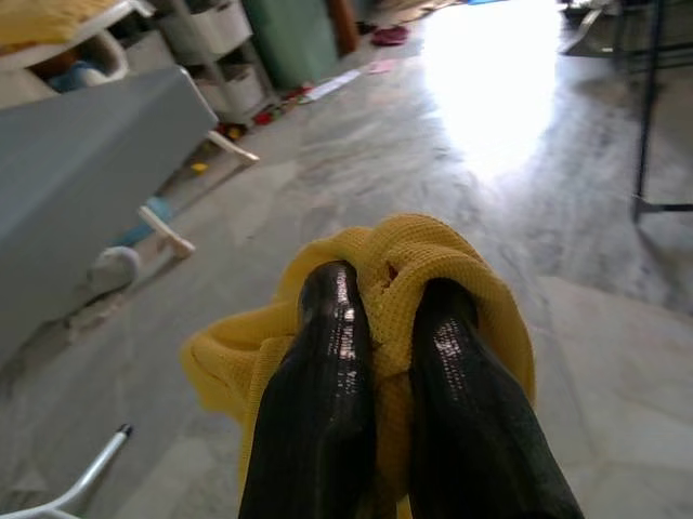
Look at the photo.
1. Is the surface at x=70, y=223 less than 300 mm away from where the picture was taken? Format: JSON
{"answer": true}
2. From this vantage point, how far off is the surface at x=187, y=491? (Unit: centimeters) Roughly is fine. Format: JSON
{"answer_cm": 86}
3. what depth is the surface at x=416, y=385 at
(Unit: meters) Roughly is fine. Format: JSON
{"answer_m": 0.06}
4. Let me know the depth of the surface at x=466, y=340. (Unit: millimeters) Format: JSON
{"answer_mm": 63}
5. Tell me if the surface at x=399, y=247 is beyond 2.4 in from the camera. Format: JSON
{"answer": true}
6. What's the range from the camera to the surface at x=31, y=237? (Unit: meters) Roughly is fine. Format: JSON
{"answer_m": 0.23}
